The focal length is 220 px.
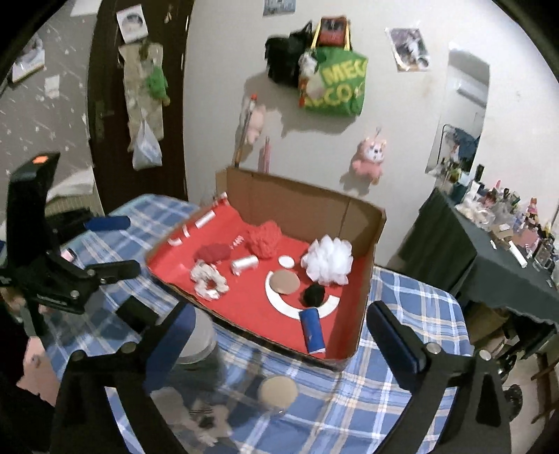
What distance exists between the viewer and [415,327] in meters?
0.31

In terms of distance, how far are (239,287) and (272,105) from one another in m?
1.19

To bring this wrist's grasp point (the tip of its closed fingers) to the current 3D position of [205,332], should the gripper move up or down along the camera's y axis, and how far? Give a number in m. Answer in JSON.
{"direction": "down", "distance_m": 0.043}

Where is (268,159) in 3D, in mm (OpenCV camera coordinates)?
(-74, -528, 1289)

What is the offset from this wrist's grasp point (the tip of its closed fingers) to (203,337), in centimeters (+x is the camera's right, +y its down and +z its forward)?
(-6.8, 4.6, 3.6)

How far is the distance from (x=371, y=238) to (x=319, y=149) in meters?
0.95

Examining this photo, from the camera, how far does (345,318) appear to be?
1.068 feet

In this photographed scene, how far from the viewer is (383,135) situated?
0.98 metres

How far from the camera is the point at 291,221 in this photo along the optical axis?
0.47 metres

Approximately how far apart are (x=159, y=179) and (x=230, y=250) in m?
1.39

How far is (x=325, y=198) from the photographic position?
40.8 cm

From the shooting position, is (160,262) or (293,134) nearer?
(160,262)

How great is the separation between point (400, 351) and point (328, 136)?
1.26 metres

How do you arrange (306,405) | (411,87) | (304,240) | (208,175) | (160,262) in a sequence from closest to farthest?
(306,405) < (160,262) < (304,240) < (411,87) < (208,175)

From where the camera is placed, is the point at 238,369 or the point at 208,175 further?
the point at 208,175

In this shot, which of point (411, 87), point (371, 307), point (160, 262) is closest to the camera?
point (371, 307)

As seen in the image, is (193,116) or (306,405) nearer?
(306,405)

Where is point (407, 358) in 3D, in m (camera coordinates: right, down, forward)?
(0.050, 0.045, 0.064)

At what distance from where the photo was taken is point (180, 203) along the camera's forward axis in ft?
1.91

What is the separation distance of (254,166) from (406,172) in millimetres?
989

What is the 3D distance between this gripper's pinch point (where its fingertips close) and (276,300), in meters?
0.23

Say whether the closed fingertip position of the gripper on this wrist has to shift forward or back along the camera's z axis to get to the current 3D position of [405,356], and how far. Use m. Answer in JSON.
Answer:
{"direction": "back", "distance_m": 0.063}

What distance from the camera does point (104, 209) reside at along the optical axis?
101.5 centimetres

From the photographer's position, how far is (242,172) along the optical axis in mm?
452

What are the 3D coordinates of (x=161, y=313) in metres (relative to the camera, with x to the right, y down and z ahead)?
(-0.193, 0.115, 0.297)

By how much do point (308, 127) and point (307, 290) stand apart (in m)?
1.09

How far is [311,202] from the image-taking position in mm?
426
